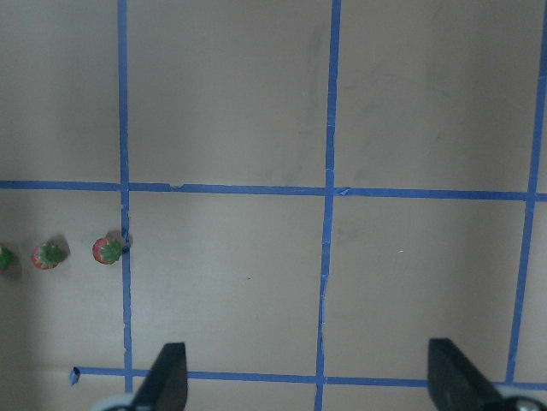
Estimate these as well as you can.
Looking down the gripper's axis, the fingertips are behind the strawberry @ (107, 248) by 0.290m.
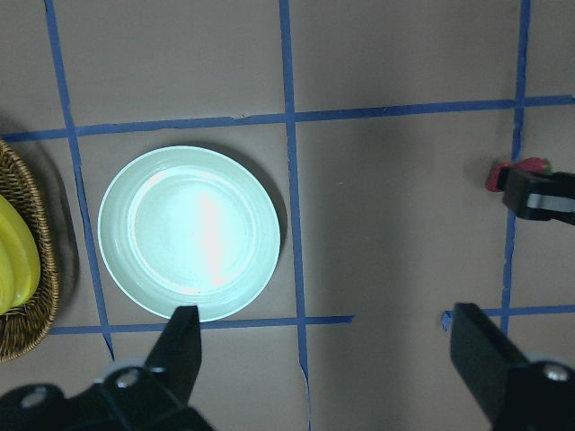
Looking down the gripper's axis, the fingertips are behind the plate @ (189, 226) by 0.304m.
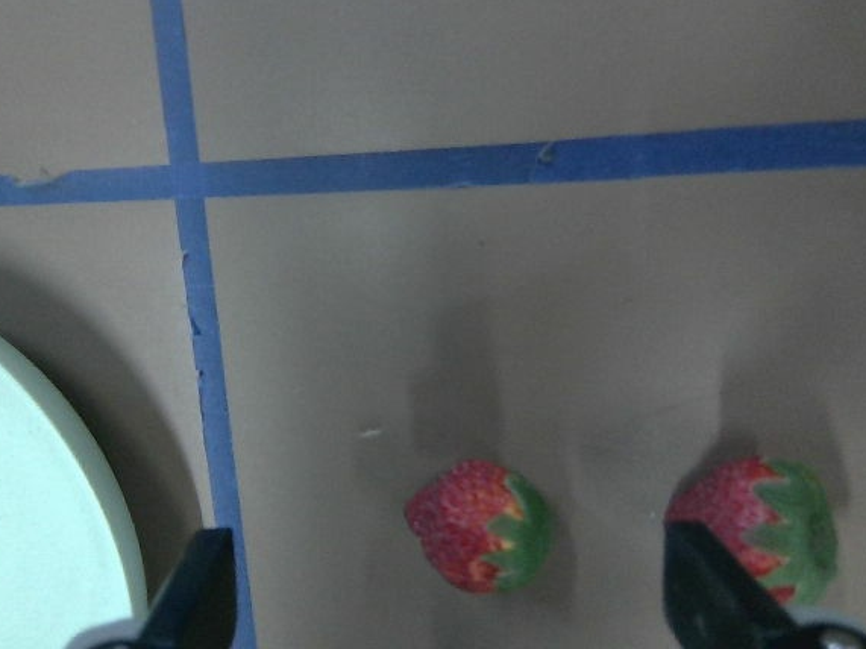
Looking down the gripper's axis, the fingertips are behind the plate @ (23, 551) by 0.073m.
